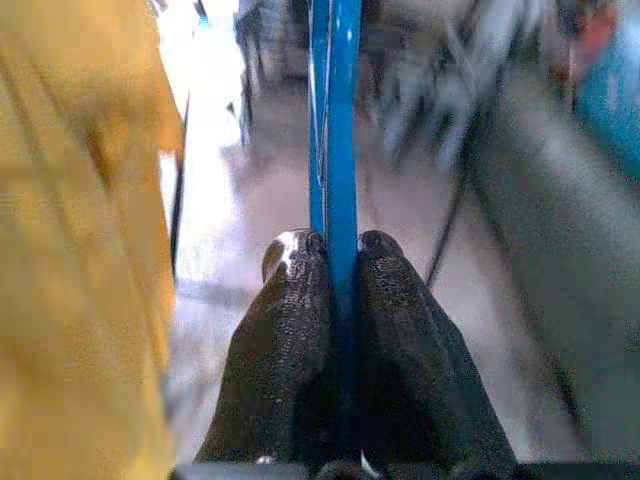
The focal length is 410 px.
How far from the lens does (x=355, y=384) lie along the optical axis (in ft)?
0.221

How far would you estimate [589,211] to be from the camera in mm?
837

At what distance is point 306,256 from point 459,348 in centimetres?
3.1

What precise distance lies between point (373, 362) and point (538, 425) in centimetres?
98.1

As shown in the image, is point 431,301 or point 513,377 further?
point 513,377

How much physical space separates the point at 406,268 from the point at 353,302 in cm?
1.2

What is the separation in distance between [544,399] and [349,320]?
1015 millimetres

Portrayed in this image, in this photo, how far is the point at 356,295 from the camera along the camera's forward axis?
7.5 cm

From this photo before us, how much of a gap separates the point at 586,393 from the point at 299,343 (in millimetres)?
996

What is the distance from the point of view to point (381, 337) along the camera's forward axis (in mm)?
64

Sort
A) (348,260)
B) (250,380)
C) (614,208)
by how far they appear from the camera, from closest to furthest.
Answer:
(250,380)
(348,260)
(614,208)

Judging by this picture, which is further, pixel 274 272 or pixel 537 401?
pixel 537 401

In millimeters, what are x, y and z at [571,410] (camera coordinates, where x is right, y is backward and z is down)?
(549, -882, 383)

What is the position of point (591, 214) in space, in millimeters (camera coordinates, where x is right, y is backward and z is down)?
(561, -833, -44)

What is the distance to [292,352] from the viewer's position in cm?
6.1

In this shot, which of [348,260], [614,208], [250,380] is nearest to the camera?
[250,380]

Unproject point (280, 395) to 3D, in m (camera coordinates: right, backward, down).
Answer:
(-0.006, -0.057, 0.022)

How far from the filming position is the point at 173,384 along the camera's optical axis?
78.2 cm

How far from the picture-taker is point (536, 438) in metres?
0.828

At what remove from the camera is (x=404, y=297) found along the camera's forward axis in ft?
0.220

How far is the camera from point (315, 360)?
0.204 feet
